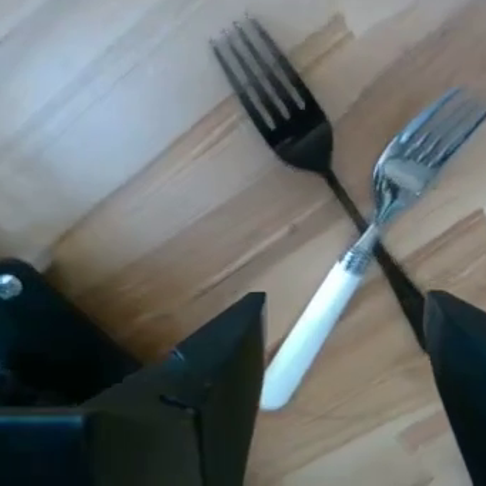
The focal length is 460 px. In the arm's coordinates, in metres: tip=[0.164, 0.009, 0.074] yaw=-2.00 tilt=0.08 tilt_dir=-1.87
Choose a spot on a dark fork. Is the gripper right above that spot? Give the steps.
Dark fork: at (284, 110)
Spot straight below the gripper: (316, 209)
Offset right in the image ≈ -0.012 m
Offset up in the image ≈ 0.041 m
Image right, in the arm's axes = (cos(yaw), sin(yaw)) = (cos(-2.00), sin(-2.00)) = (-0.416, -0.909)
Image up, in the arm's axes = (-sin(yaw), cos(yaw)) = (0.909, -0.416)
Move = offset right × image right + offset up × image up = -0.012 × (-0.416, -0.909) + 0.041 × (0.909, -0.416) = (0.042, -0.006) m
Target = tip + move = (0.164, 0.009) + (0.042, -0.006) = (0.206, 0.003) m
Length of the move = √(0.042² + (-0.006)²) = 0.042 m
Lined up (within 0.02 m)? 0.042 ≥ 0.02, so no
